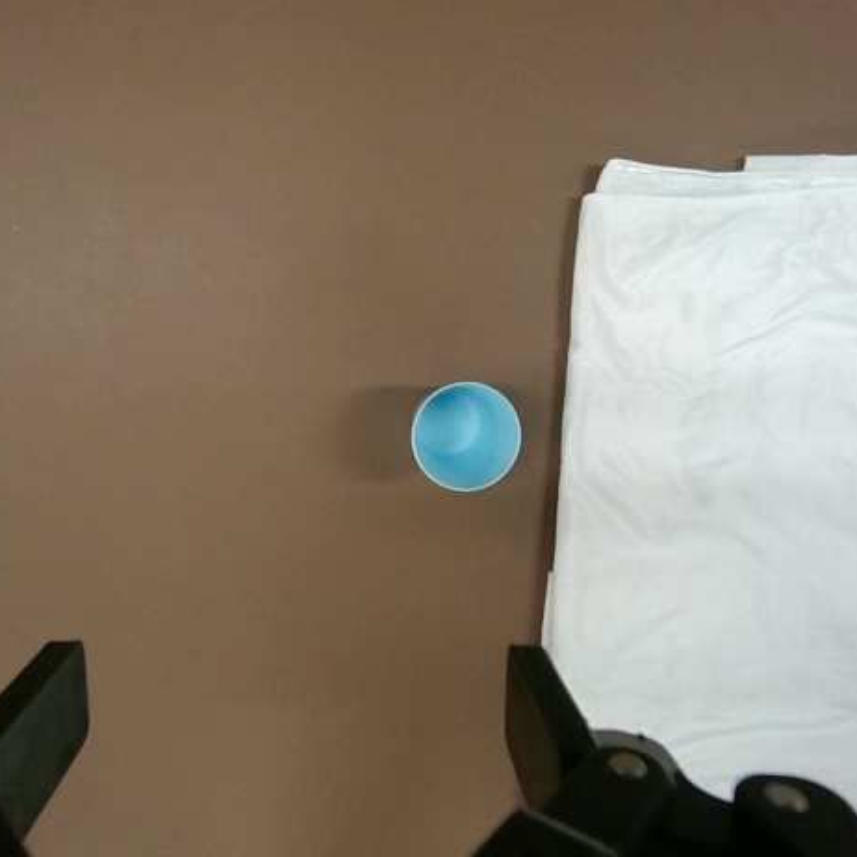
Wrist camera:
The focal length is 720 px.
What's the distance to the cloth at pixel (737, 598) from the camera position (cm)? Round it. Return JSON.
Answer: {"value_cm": 59}
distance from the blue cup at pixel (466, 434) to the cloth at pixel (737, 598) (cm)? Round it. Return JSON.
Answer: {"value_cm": 27}
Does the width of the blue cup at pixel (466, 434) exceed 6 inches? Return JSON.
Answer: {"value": false}
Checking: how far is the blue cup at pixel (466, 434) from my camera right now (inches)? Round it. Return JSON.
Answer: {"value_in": 22}
